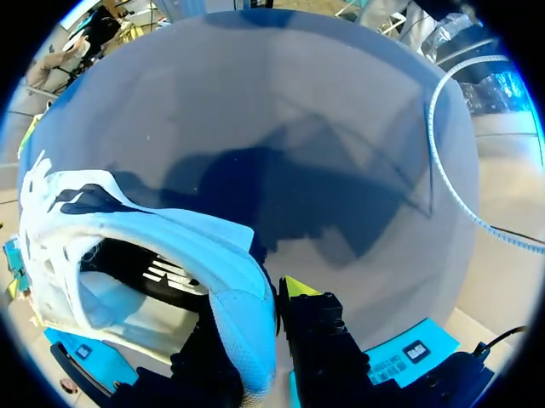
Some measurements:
Operator: What distance separates pixel 144,177 from the camera? Reply in plain English.
Robot: It's about 17.5 centimeters away.
Operator: Determine the distance from pixel 172,72 to pixel 182,93. Reply in plain English.
Robot: roughly 4.8 centimeters
Operator: Estimate depth: pixel 174,96. Reply in plain English.
Robot: 16.6 centimeters.
Operator: Please report the distance between the lens and pixel 172,72. Reply in plain English.
Robot: It's roughly 16.0 centimeters from the lens.
